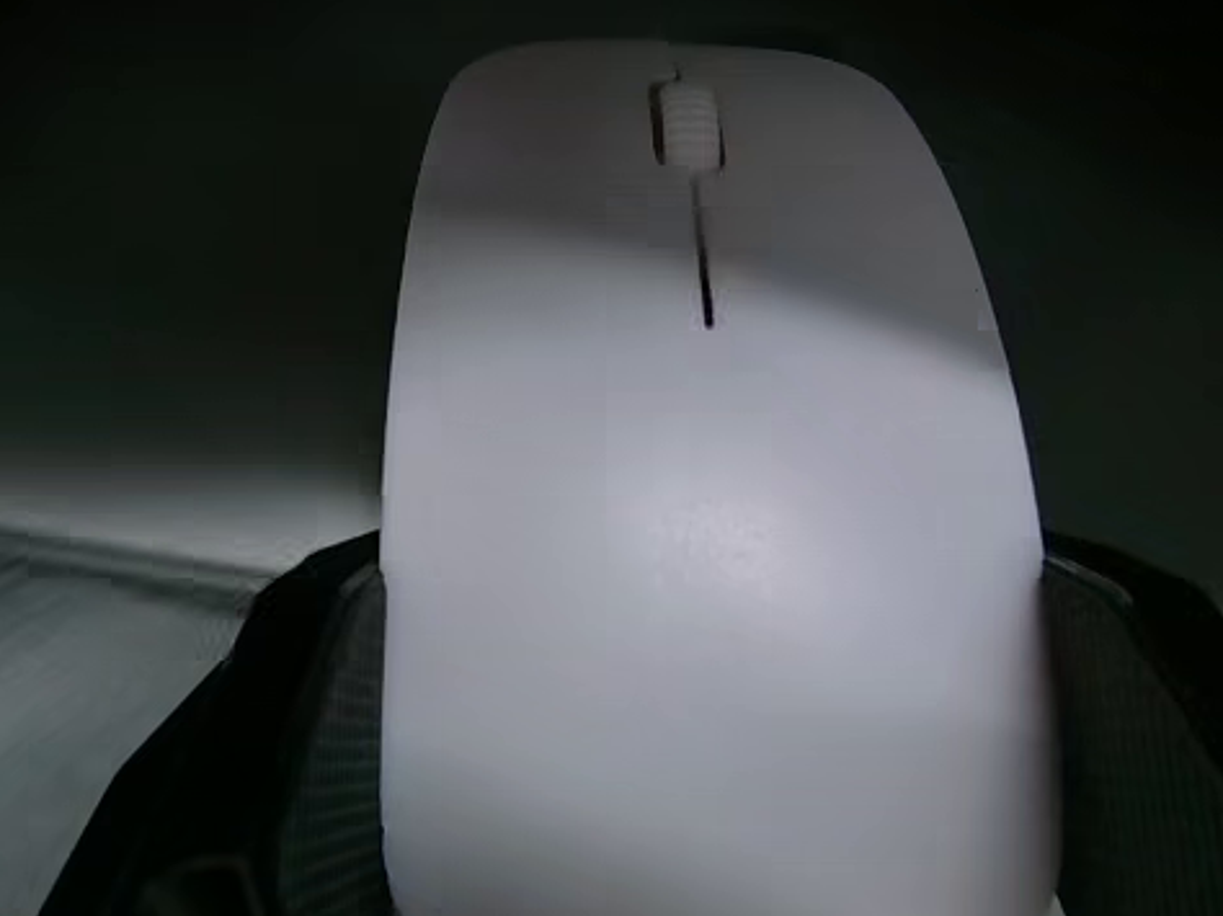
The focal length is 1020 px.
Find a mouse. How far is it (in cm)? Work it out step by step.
Position in the image: (723, 775)
Edges: (383, 553), (1041, 553)
Size in pixels = 1041 - 383 = 658 px
Actual size ≈ 5.5 cm
Distance from the camera = focal length · actual size / size in pixels = 1020 · 5.5 / 658 = 8.5 cm
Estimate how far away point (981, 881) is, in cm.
7.9
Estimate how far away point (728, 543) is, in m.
0.08
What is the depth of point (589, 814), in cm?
7.7
